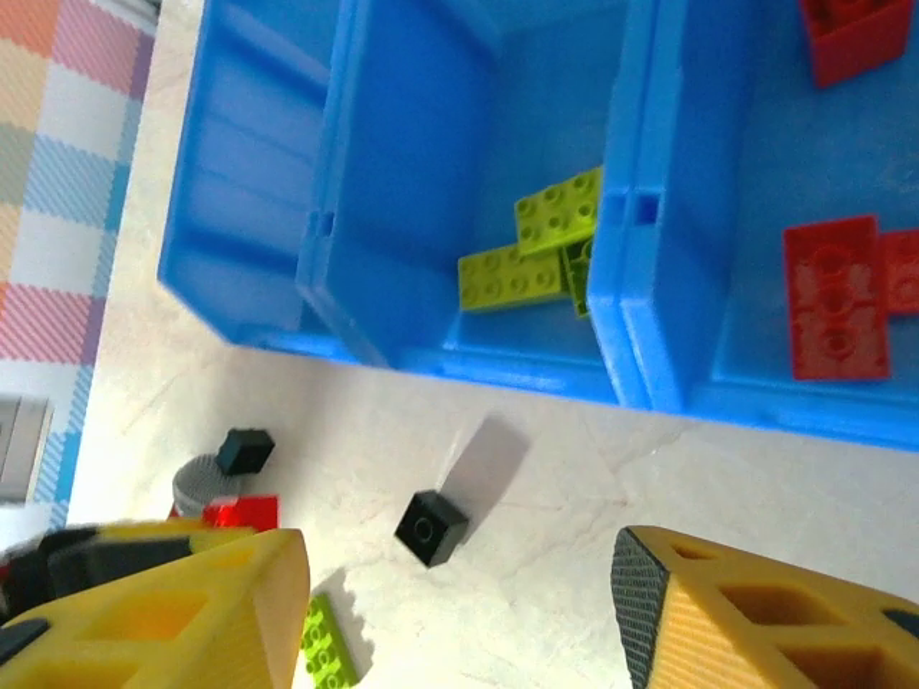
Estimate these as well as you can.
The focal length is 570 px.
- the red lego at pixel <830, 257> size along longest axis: 6.3 cm
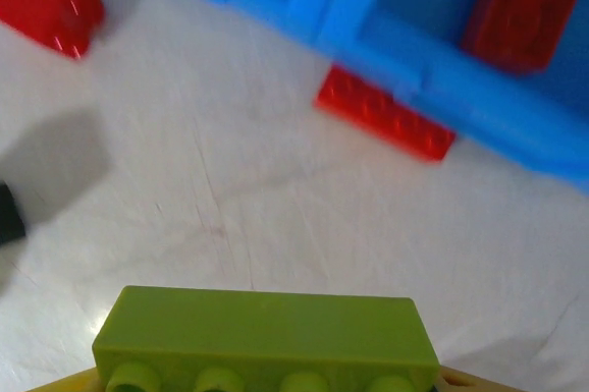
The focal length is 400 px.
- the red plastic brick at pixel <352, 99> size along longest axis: 6.2 cm
